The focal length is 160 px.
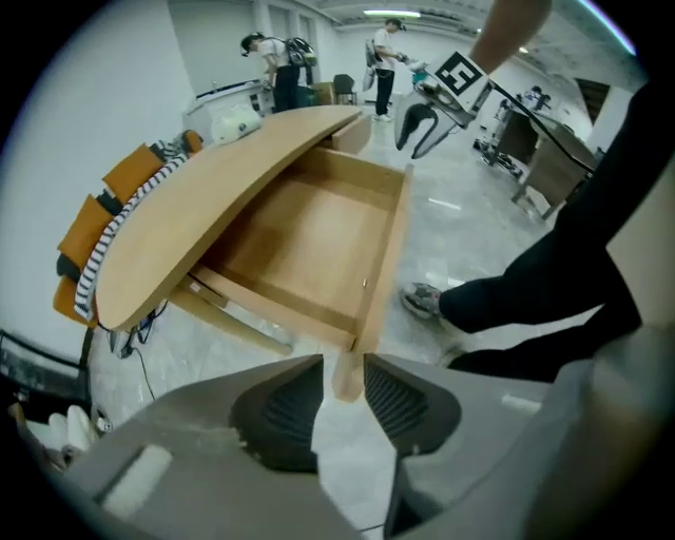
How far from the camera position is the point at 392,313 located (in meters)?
0.521

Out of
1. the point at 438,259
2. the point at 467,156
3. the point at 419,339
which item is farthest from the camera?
the point at 467,156

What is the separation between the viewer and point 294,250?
230mm

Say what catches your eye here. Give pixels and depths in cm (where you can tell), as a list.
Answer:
- curved tabletop [210, 200]: 15.2 cm
- orange striped cushion [107, 222]

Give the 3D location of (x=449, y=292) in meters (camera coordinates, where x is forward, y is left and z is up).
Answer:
(0.430, -0.328, -0.057)

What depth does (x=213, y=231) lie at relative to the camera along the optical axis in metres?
0.132

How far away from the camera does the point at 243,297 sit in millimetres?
137

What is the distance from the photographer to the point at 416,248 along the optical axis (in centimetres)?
64.8

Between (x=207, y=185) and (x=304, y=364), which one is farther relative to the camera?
(x=207, y=185)

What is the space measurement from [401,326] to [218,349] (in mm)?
661

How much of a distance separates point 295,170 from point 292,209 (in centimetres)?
14.4

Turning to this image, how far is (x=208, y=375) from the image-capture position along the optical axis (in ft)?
1.383

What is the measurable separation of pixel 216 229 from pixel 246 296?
77 mm

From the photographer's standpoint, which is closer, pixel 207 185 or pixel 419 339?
pixel 207 185

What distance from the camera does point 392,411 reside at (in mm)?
76

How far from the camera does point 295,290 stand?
0.202 m

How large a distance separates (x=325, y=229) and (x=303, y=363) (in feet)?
0.681

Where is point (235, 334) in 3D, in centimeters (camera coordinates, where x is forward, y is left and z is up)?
(26.4, 20.6, -11.8)
